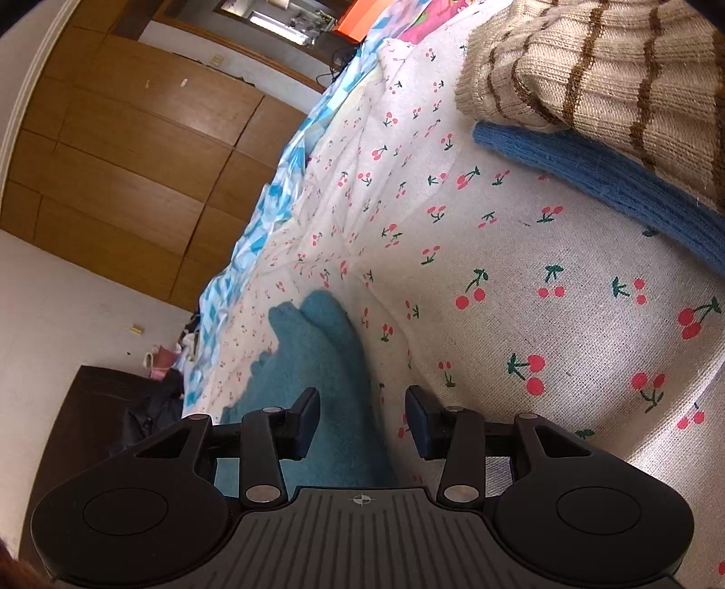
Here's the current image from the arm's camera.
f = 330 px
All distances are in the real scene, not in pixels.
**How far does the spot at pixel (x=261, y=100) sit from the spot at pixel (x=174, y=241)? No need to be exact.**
112 centimetres

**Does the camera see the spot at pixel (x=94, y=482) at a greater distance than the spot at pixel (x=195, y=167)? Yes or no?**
no

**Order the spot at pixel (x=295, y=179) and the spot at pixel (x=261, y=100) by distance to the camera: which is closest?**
the spot at pixel (x=295, y=179)

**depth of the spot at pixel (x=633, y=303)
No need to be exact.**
9 centimetres

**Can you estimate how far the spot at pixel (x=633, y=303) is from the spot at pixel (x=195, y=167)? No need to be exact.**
233 centimetres

